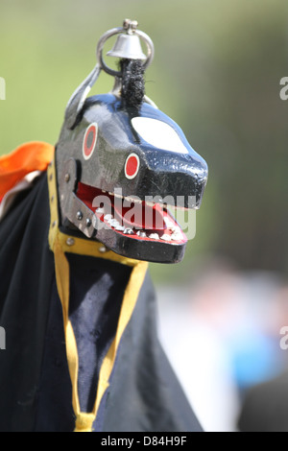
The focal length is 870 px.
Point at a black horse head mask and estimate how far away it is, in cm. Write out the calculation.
Position in the image: (127, 162)
Endpoints: (108, 32), (140, 258)
Size in the image = √((140 - 108)² + (258 - 32)²) = 228 px
Real size ≈ 24.1 cm
Distance from the camera = focal length · real size / size in the image = 870 · 24.1 / 228 = 92.0 cm
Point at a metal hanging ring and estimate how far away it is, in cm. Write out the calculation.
Position in the image: (119, 32)
Endpoints: (96, 54), (153, 44)
Size in the image = √((153 - 96)² + (54 - 44)²) = 58 px
Real size ≈ 6.7 cm
Distance from the camera = focal length · real size / size in the image = 870 · 6.7 / 58 = 100.5 cm
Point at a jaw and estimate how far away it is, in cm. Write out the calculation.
Position in the image: (133, 225)
Endpoints: (76, 194), (183, 253)
Size in the image = √((183 - 76)² + (253 - 194)²) = 122 px
Real size ≈ 12.8 cm
Distance from the camera = focal length · real size / size in the image = 870 · 12.8 / 122 = 91.3 cm
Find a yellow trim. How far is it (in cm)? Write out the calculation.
Position in the image: (62, 291)
Endpoints: (53, 162), (91, 429)
Size in the image = √((91 - 53)² + (429 - 162)²) = 270 px
Real size ≈ 30.2 cm
Distance from the camera = focal length · real size / size in the image = 870 · 30.2 / 270 = 97.3 cm
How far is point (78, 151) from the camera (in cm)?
97.8
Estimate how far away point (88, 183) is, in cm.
94.6
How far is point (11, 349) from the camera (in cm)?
102.1
